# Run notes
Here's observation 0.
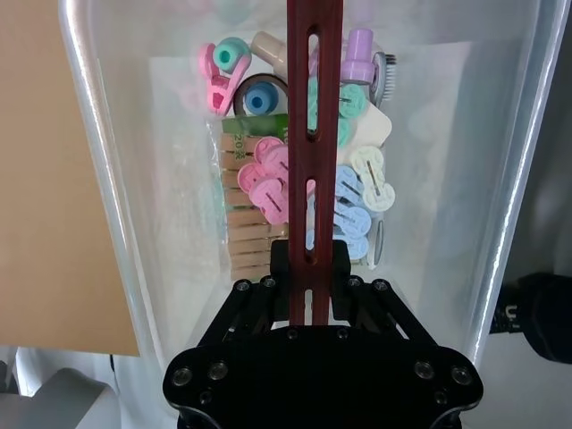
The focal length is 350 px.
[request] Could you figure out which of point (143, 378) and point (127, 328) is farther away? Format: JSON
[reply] {"answer": "point (143, 378)"}
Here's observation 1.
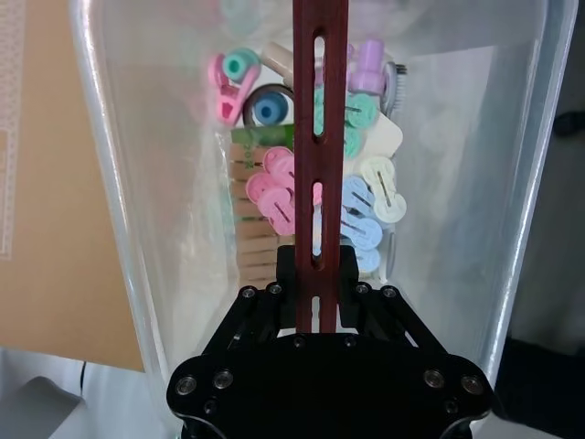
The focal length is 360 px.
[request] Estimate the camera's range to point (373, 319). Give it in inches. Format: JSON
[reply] {"answer_in": 5.6}
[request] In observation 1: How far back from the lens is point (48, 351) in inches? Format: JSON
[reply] {"answer_in": 20.0}
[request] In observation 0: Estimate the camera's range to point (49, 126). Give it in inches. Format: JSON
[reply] {"answer_in": 16.0}
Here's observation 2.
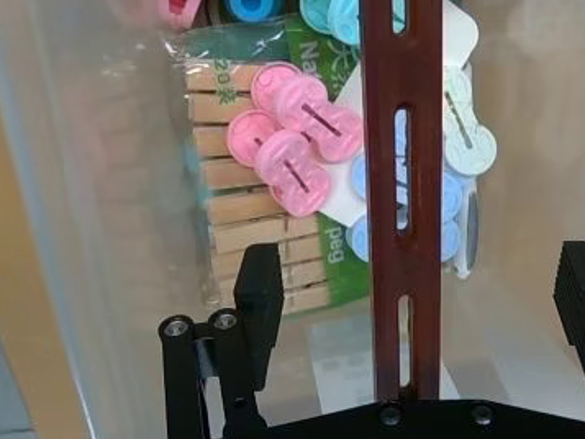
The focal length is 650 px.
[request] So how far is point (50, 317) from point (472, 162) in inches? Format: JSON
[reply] {"answer_in": 9.4}
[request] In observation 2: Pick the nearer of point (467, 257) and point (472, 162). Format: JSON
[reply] {"answer": "point (472, 162)"}
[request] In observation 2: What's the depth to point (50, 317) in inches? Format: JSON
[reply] {"answer_in": 14.3}
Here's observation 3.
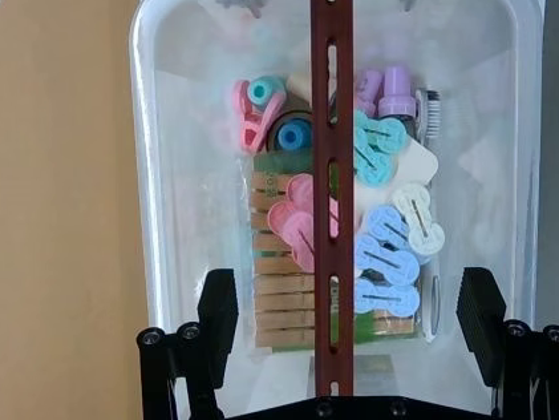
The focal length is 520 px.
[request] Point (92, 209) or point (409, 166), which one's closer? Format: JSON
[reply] {"answer": "point (409, 166)"}
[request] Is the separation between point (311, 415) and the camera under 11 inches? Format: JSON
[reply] {"answer": true}
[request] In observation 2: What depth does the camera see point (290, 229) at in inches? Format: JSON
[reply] {"answer_in": 12.3}
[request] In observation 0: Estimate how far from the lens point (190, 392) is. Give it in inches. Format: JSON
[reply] {"answer_in": 4.0}
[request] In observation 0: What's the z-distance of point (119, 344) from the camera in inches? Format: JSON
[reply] {"answer_in": 19.7}
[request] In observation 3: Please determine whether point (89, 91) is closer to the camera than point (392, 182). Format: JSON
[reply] {"answer": false}
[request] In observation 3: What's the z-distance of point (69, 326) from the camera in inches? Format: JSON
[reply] {"answer_in": 19.4}
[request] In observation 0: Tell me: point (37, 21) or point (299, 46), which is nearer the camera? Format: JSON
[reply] {"answer": "point (299, 46)"}
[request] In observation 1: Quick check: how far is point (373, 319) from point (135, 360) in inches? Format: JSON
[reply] {"answer_in": 18.8}
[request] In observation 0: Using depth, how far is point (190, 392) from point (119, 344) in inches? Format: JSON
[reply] {"answer_in": 18.4}
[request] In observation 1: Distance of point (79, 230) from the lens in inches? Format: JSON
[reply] {"answer_in": 18.6}
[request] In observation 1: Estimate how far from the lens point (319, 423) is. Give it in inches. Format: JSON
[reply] {"answer_in": 3.8}
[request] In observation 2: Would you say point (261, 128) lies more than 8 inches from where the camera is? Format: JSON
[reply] {"answer": true}
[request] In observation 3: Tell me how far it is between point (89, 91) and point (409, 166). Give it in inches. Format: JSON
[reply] {"answer_in": 11.3}
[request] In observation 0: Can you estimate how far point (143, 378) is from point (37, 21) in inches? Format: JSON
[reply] {"answer_in": 24.5}
